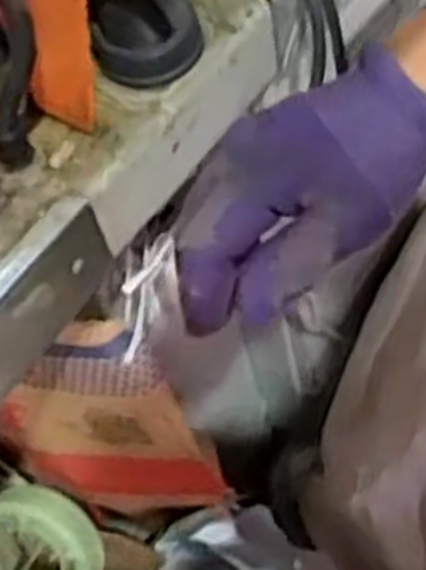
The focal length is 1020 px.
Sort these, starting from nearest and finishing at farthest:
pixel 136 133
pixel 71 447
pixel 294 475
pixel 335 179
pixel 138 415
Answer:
pixel 335 179, pixel 136 133, pixel 138 415, pixel 71 447, pixel 294 475

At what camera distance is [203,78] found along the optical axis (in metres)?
0.636

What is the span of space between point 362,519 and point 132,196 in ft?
1.584

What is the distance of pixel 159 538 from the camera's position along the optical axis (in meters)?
1.122

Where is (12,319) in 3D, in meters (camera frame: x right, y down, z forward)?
(-0.112, 0.019, 0.583)

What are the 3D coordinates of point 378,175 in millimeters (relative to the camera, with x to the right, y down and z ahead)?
(64, -42, 391)

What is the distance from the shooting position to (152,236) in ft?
2.500

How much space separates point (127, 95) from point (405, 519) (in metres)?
0.519

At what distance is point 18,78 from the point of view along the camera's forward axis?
575 mm

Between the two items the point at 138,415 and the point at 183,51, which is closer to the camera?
the point at 183,51

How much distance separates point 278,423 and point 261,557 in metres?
0.253

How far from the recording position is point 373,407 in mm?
991

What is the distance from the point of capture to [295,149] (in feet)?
1.296

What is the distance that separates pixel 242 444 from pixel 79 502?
0.955 ft

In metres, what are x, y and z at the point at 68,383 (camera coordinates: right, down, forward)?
(-0.114, 0.079, 0.823)

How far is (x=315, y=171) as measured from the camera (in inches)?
15.44

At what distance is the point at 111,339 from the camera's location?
0.759m

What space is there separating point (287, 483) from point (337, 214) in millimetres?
907

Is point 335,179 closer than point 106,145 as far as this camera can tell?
Yes

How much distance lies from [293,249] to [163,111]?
0.840 feet

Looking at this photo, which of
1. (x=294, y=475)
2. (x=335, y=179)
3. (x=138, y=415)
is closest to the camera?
(x=335, y=179)

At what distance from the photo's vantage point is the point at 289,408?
1.280 m
